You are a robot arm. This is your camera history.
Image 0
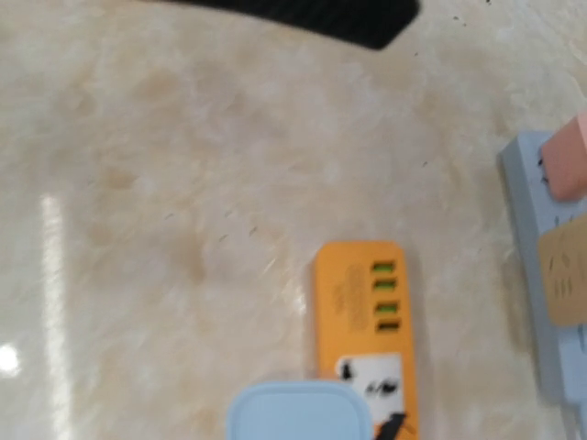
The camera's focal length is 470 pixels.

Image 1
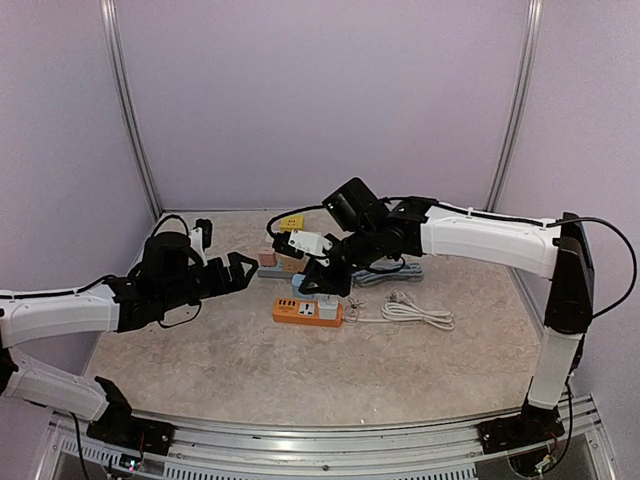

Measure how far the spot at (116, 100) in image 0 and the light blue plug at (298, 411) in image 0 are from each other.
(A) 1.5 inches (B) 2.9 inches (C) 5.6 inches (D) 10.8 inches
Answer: D
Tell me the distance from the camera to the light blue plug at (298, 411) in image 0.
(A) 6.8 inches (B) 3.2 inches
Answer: B
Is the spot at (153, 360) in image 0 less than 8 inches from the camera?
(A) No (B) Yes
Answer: A
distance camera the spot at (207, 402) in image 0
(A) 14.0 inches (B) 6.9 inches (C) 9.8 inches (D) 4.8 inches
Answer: C
